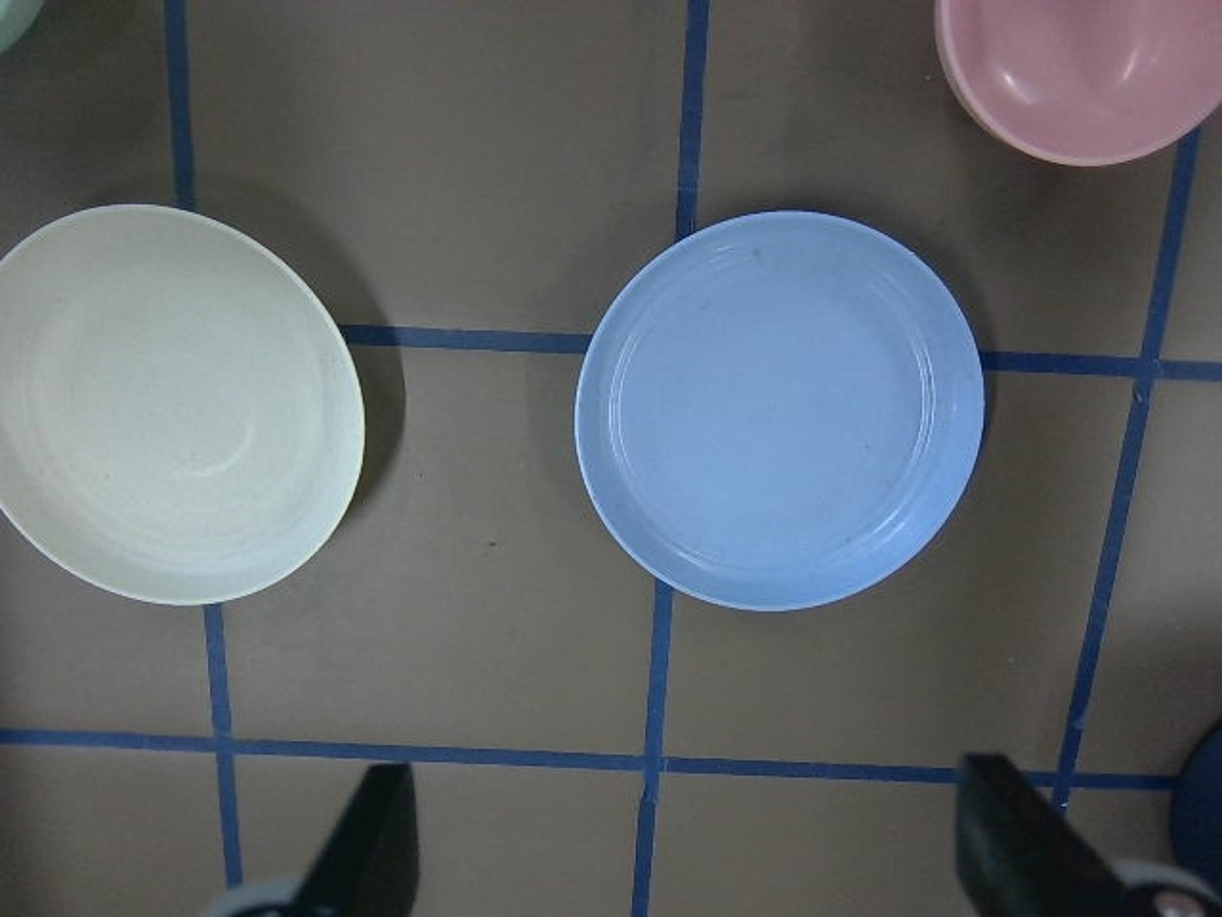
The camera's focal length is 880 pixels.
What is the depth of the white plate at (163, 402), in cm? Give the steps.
True span: about 20.0 cm
Edge pixels: (182, 211), (182, 604)
Span in the image = 604 - 211 = 393 px
Distance = focal length * true span / span in the image = 880 * 20.0 / 393 = 44.8 cm
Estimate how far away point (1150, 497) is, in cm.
46.9
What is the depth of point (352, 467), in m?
0.441
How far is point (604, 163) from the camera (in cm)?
42.8
